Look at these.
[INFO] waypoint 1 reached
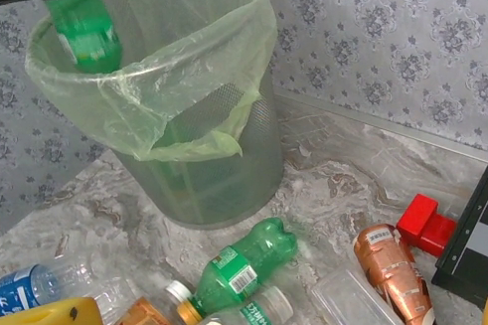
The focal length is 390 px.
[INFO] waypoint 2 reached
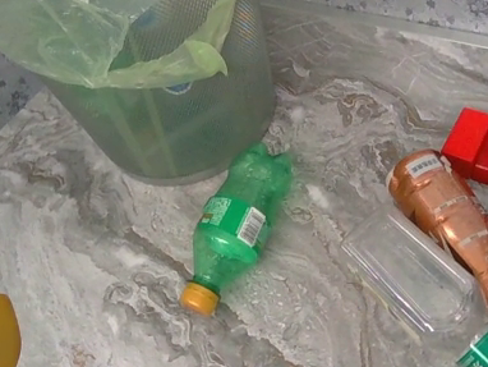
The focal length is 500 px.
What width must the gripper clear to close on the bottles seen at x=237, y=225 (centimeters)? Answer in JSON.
{"result_cm": 6.0}

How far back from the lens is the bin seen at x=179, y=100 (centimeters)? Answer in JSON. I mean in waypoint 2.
{"result_cm": 43.3}

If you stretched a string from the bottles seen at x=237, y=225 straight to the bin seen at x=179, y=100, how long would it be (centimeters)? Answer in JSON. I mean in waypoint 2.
{"result_cm": 11.8}

